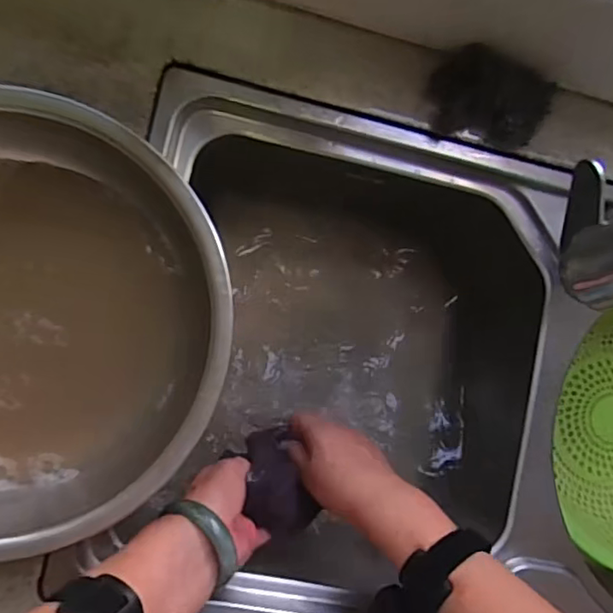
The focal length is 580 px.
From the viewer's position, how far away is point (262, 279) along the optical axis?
2.017ft

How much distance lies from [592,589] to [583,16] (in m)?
0.490

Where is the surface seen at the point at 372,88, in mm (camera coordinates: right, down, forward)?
(57, -188, 499)

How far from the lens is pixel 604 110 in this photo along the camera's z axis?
522 millimetres

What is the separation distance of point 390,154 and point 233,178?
0.161 metres

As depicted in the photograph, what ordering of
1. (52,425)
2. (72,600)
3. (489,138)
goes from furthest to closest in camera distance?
(489,138) > (52,425) > (72,600)

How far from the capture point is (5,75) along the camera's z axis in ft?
1.499

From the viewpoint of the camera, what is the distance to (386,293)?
0.640 metres

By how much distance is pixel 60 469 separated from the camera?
16.55 inches

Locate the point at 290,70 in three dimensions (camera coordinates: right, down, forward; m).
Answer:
(-0.014, -0.197, 0.483)

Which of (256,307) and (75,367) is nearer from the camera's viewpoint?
(75,367)

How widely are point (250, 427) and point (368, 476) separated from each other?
13.0 cm

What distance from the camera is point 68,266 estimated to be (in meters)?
0.430

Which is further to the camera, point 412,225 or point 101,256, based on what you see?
point 412,225

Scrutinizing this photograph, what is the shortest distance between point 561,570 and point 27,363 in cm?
47.8

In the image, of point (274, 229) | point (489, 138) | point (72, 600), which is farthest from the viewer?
point (274, 229)

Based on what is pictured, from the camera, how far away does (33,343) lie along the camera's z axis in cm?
42.1

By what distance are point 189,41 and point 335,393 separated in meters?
0.329

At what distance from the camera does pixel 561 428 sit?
0.714 m

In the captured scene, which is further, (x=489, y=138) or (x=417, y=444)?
(x=417, y=444)

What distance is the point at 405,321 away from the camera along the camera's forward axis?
0.642 metres

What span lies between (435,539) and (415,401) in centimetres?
23.2

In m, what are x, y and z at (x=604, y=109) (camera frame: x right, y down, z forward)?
(0.268, -0.177, 0.522)
